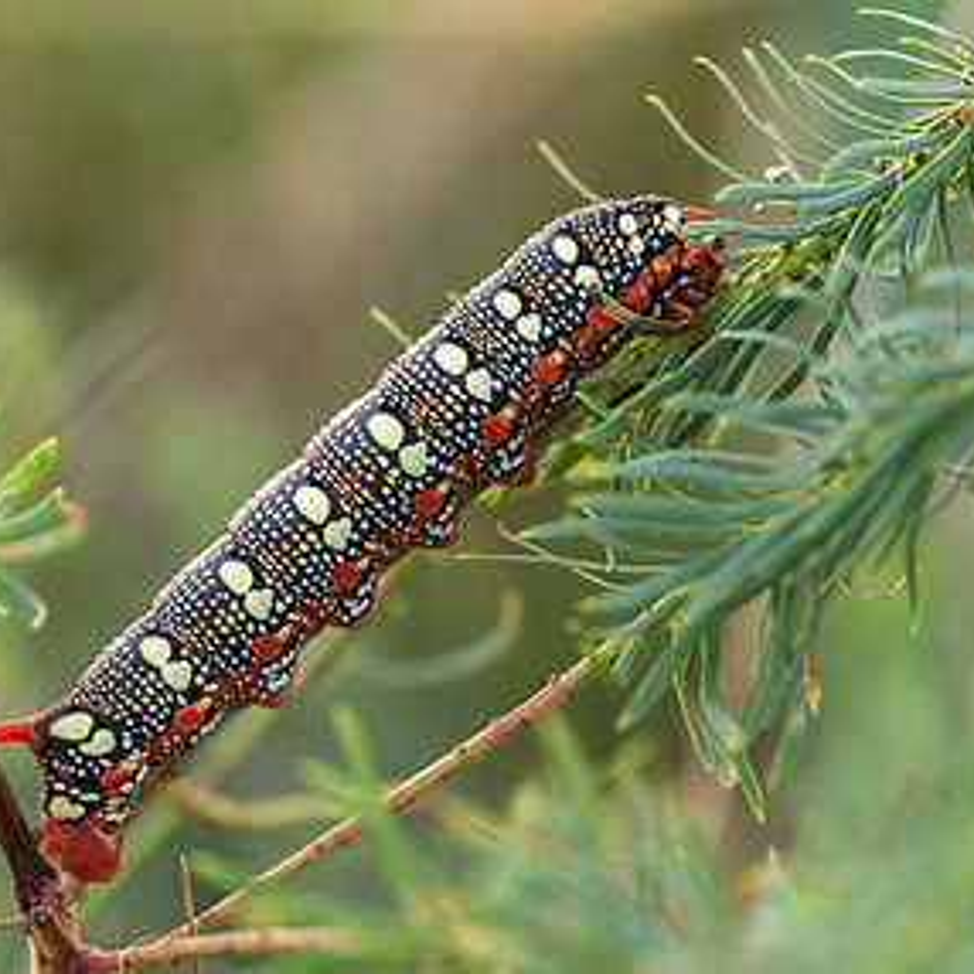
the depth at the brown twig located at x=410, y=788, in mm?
191 millimetres

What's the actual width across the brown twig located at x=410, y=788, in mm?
2 millimetres

